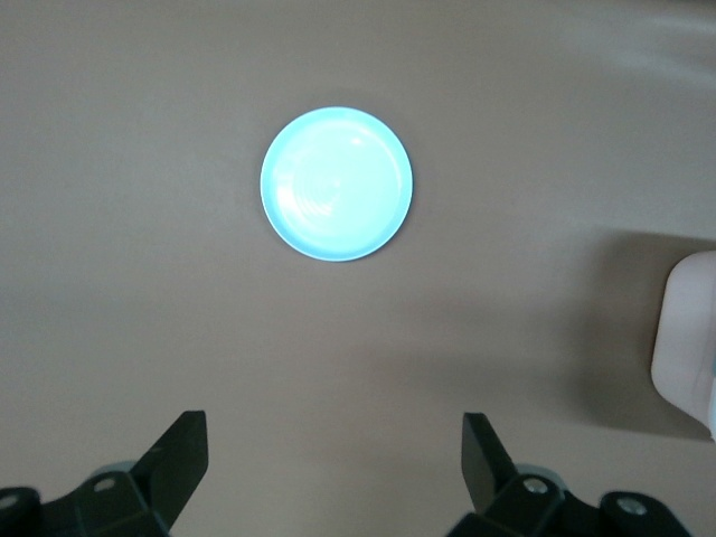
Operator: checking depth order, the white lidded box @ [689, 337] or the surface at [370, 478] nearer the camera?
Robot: the white lidded box @ [689, 337]
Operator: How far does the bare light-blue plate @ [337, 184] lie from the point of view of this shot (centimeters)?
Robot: 54.1 cm
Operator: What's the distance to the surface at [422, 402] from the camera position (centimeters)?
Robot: 56.4 cm
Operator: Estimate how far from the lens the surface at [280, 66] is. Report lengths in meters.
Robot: 0.537 m
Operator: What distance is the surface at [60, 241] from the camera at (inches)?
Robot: 21.9 in
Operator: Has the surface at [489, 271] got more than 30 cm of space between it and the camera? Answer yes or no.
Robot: yes
